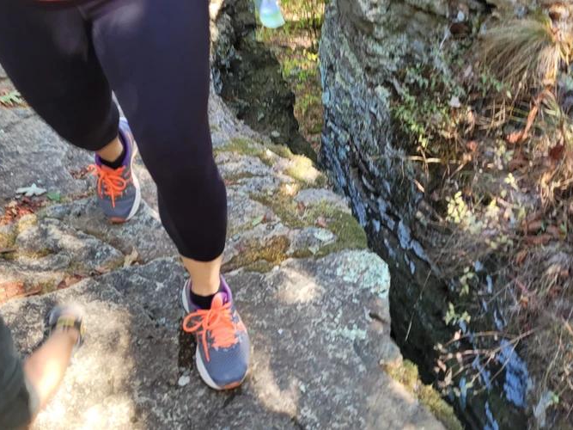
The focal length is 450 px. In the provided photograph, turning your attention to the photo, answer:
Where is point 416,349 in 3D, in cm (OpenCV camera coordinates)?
(97, 101, 336)

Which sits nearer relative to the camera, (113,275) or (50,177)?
(113,275)

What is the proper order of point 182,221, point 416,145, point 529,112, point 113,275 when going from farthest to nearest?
point 416,145 → point 529,112 → point 113,275 → point 182,221

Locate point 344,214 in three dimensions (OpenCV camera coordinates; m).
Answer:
(0.34, 0.00, 2.61)

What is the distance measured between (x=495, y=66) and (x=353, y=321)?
1946mm

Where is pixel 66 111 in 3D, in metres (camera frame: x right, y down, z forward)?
(-0.75, -0.35, 1.55)

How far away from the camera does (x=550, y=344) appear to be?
7.83 feet

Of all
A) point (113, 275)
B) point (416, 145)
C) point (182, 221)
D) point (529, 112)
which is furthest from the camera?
point (416, 145)

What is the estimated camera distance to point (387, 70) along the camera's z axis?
12.0ft

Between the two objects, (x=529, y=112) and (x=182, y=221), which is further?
(x=529, y=112)

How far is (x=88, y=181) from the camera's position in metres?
2.75

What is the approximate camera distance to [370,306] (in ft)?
6.84

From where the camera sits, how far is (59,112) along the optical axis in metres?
1.55

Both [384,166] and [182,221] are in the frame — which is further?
[384,166]

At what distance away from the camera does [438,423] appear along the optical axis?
5.69 feet

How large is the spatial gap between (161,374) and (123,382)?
14 cm

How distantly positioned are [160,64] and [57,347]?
1116 millimetres

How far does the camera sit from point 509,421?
2.68 meters

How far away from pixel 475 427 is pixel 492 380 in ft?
1.16

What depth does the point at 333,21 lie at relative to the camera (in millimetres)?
4597

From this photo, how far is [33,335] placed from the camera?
182cm

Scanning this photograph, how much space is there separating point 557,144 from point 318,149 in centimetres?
392

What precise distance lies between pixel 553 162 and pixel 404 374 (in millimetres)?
1574
